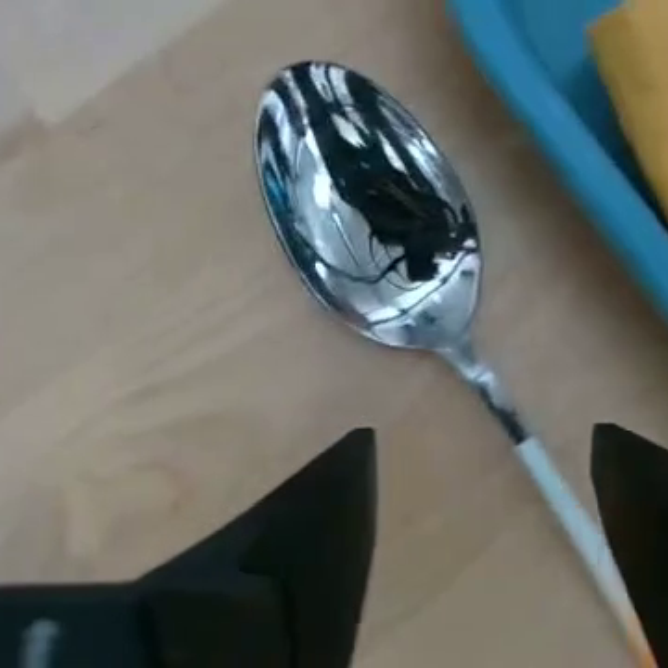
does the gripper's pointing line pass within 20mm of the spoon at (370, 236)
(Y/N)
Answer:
N.
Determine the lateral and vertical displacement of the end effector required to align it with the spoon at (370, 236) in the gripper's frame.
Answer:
Left 23mm, then up 31mm.
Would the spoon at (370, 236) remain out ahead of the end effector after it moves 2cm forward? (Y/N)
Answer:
Y.
